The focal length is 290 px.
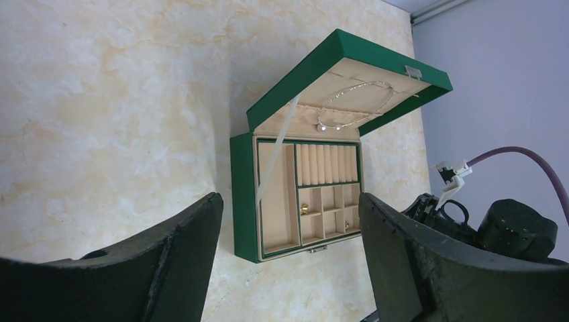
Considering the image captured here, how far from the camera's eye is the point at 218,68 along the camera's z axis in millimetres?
422

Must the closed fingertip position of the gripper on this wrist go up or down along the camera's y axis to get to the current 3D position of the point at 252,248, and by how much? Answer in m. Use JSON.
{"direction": "down", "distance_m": 0.095}

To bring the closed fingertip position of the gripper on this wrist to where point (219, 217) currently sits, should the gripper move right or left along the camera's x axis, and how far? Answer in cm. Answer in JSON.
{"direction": "left", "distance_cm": 3.4}

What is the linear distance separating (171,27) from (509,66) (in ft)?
2.509

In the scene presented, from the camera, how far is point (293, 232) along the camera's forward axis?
41.9 cm

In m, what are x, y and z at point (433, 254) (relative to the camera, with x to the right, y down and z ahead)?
(0.037, 0.024, 0.073)

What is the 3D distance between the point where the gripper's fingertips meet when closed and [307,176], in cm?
29.2

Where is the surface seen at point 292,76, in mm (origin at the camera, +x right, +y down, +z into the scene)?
(3, -92, 314)

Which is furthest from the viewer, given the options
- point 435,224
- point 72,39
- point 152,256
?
point 435,224

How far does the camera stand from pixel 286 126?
38.5 centimetres

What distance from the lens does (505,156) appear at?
2.407ft

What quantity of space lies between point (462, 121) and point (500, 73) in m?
0.141

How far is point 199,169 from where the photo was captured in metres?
0.395

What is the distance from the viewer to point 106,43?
0.334 meters

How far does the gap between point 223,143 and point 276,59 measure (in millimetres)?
180

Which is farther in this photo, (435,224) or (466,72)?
(466,72)

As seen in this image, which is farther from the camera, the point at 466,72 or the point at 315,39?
the point at 466,72

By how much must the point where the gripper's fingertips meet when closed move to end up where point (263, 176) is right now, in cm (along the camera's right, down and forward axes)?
(-3.5, 0.2, 24.2)

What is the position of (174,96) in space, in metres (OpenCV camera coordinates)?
(-0.150, -0.084, 0.380)

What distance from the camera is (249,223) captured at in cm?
38.4

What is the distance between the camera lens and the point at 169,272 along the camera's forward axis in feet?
0.276

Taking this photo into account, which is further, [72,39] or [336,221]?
[336,221]

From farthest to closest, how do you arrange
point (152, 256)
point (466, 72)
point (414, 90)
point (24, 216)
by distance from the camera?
1. point (466, 72)
2. point (414, 90)
3. point (24, 216)
4. point (152, 256)

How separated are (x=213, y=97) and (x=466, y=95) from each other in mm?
696

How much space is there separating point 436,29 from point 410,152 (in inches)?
14.83

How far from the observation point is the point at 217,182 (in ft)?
1.341

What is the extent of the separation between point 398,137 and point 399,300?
671mm
